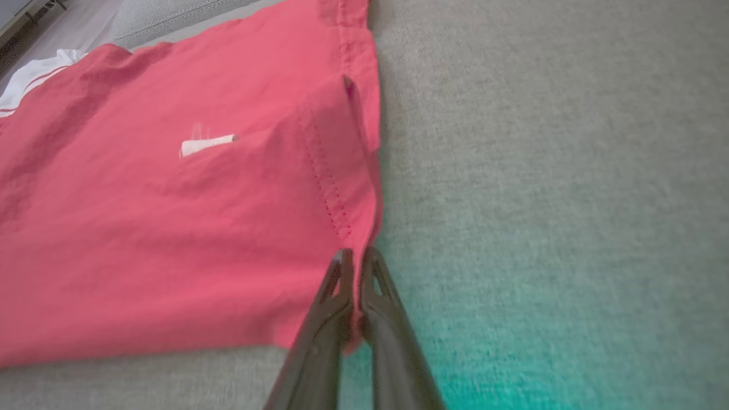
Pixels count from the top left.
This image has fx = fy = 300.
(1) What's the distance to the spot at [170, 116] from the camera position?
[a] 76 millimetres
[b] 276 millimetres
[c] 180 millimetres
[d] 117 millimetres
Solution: c
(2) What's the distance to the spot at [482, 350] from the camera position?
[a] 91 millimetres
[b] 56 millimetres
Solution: a
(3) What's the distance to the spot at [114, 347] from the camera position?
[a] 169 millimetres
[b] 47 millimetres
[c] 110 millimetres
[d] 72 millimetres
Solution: c
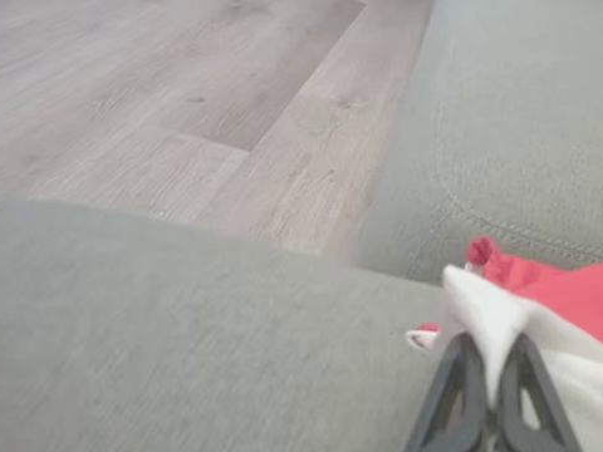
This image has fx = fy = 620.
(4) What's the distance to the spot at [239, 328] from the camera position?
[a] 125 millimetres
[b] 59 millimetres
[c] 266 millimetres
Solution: c
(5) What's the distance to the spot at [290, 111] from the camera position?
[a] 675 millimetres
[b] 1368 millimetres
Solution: b
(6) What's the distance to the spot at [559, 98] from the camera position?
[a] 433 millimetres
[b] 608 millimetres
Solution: b
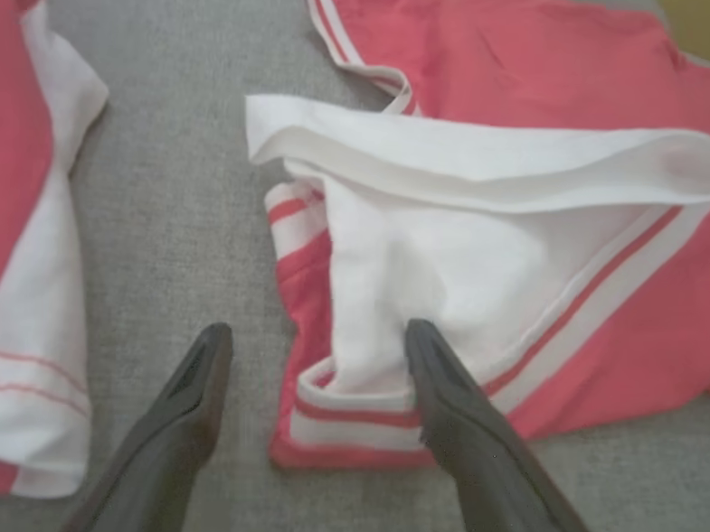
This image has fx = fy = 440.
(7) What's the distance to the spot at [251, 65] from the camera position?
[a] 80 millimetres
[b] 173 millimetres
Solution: b
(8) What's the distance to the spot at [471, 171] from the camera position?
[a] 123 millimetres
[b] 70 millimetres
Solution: a
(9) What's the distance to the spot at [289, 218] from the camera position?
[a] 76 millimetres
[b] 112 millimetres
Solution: b
